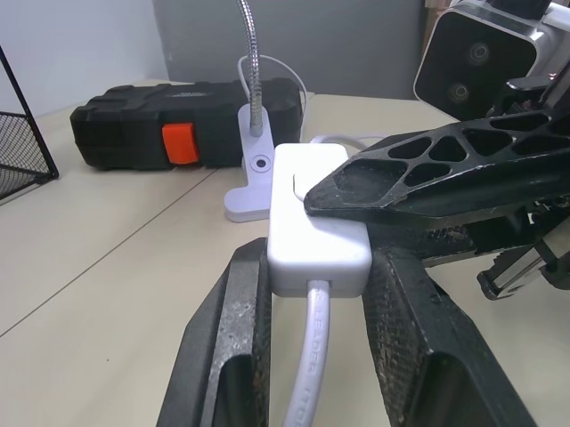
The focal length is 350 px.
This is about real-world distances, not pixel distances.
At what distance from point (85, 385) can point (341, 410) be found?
13.4cm

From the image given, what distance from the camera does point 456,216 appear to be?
0.08 m

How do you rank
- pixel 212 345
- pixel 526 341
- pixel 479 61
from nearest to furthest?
pixel 212 345, pixel 479 61, pixel 526 341

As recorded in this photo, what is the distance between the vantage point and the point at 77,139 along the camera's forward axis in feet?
1.23

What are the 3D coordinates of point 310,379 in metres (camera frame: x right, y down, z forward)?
(0.005, 0.033, 0.070)

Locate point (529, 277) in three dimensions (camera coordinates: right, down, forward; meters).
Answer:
(0.085, 0.022, 0.121)

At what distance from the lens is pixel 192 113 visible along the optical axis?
0.35 meters

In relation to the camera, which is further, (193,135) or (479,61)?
(193,135)

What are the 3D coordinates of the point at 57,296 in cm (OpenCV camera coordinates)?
(-15.7, 5.7, 23.9)

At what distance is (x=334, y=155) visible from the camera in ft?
0.36

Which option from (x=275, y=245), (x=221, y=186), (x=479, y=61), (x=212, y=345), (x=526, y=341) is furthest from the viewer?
(x=221, y=186)

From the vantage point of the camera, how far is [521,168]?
0.259 ft

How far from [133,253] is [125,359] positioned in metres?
0.10

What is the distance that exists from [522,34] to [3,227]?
1.316ft

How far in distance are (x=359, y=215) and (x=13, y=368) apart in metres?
0.22

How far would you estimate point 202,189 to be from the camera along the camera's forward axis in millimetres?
350

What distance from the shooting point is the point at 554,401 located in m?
0.15

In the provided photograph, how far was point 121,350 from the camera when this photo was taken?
20.0 cm

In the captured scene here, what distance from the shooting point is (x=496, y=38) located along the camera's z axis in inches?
4.79

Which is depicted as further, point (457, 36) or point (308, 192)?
point (457, 36)

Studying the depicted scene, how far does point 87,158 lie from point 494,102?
0.40 meters

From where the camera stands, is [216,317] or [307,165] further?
[307,165]
